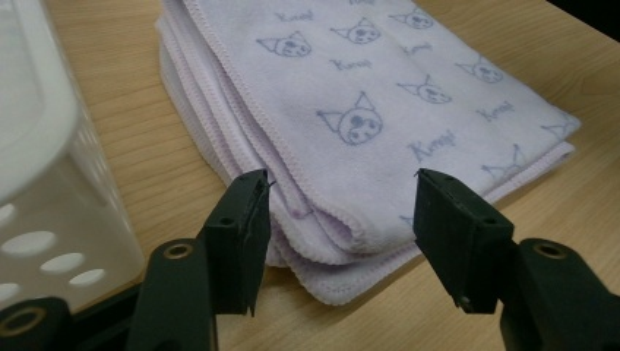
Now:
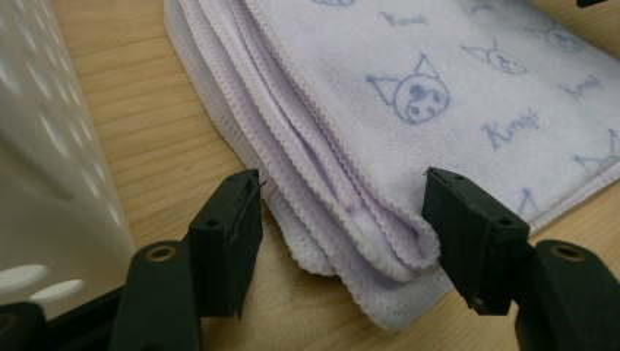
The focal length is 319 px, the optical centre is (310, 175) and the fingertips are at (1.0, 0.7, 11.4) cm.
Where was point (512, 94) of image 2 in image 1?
[435, 119]
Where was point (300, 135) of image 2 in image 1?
[262, 159]
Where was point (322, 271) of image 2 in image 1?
[278, 264]
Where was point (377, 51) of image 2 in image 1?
[326, 91]
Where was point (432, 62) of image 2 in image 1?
[369, 97]
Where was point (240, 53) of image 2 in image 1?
[218, 100]
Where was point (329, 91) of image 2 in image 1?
[287, 123]
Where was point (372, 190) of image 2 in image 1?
[316, 197]
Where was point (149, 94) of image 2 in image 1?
[149, 132]
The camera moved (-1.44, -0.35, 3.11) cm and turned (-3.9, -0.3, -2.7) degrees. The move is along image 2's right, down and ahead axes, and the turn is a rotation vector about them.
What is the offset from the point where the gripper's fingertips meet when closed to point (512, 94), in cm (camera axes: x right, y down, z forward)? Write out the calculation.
Match in image 1: (435, 119)
Lens distortion: small
Corrected for the turn = (435, 119) rotated by (3.9, 0.3, 2.7) degrees = (442, 102)
Disparity in x = 442 - 512 = -70 px
Pixels from centre = 442 - 310 = 132 px
Depth = (focal length * move right - pixels from centre * move ahead) / disparity = (319 * (-1.44) - 132 * 3.11) / (-70) = (-459.36 - 410.52) / (-70) = -869.88 / (-70) = 12.4 cm
Right of the camera ≈ 8.0 cm
Down from the camera ≈ -3.2 cm
Offset = (right, down, depth) - fingertips = (8.0, -3.2, 12.4) - (1.0, 0.7, 11.4) = (7.0, -3.9, 1.0) cm
Between the fingers? no
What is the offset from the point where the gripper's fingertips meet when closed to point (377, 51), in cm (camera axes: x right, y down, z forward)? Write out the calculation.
Match in image 1: (326, 91)
Lens distortion: small
Corrected for the turn = (326, 91) rotated by (3.9, 0.3, 2.7) degrees = (333, 68)
Disparity in x = 333 - 377 = -44 px
Pixels from centre = 333 - 310 = 23 px
Depth = (focal length * move right - pixels from centre * move ahead) / disparity = (319 * (-1.44) - 23 * 3.11) / (-44) = (-459.36 - 71.53) / (-44) = -530.89 / (-44) = 12.1 cm
Right of the camera = (x - centre x) * depth / focal length = (377 - 310) * 12.1 / 319 = 2.5 cm
Down from the camera = (y - centre y) * depth / focal length = (51 - 175) * 12.1 / 319 = -4.7 cm
Offset = (right, down, depth) - fingertips = (2.5, -4.7, 12.1) - (1.0, 0.7, 11.4) = (1.5, -5.4, 0.7) cm
Between the fingers? no
